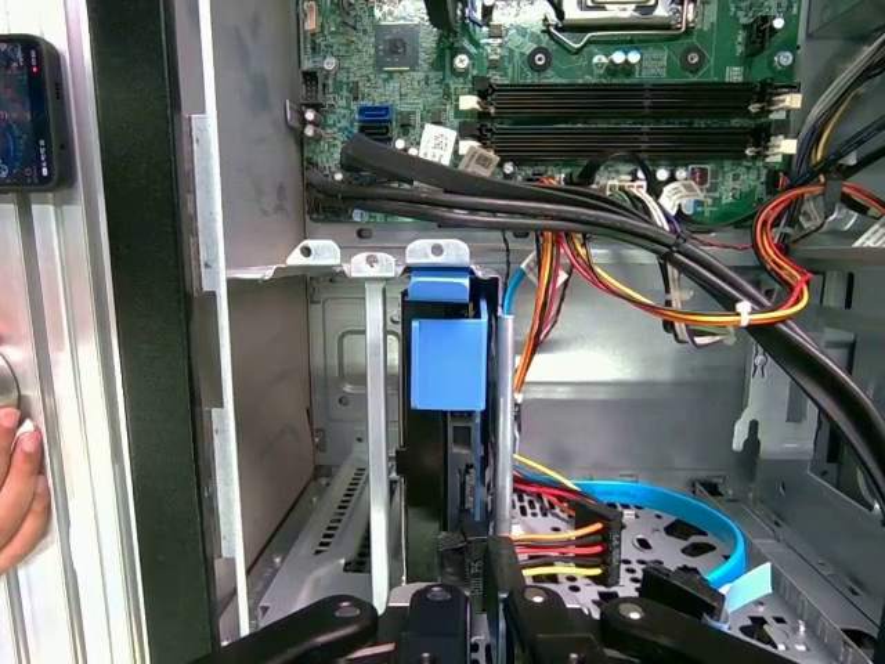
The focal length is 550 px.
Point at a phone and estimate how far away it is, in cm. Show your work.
Pixel: (35, 158)
Endpoints: (35, 36), (35, 190)
Size in pixels = 190 − 36 = 154 px
True size ≈ 7.9 cm
Depth = focal length × true size ÷ size in pixels = 550 × 7.9 ÷ 154 = 28.2 cm
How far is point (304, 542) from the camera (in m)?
0.225
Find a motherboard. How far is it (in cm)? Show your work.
Pixel: (560, 89)
Endpoints: (302, 112), (790, 112)
Size in pixels = 790 − 302 = 488 px
True size ≈ 23.8 cm
Depth = focal length × true size ÷ size in pixels = 550 × 23.8 ÷ 488 = 26.8 cm
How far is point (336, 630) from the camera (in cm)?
9.7
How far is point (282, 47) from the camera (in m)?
0.259
